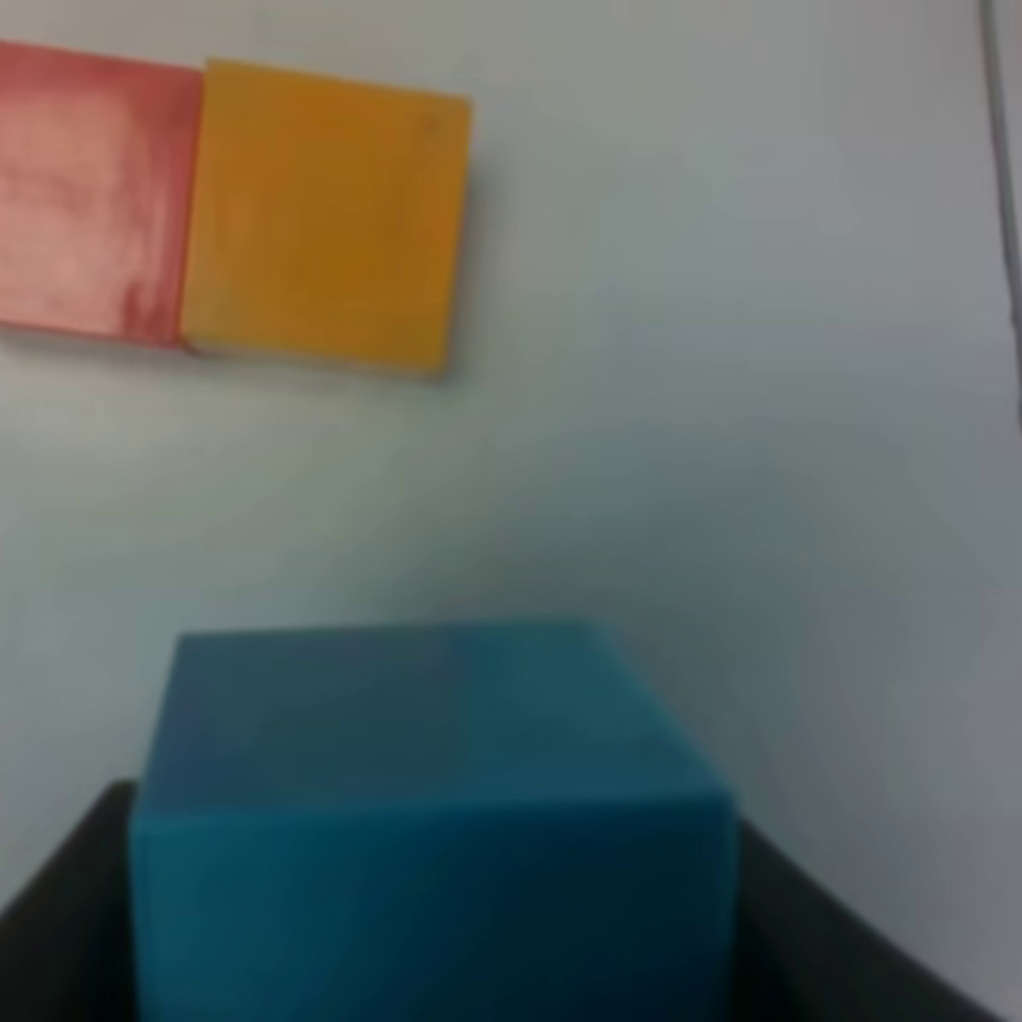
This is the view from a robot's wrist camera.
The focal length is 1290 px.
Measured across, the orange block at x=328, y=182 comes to 4 cm.
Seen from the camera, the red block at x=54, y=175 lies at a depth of 20 cm.
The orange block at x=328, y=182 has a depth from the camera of 20 cm.
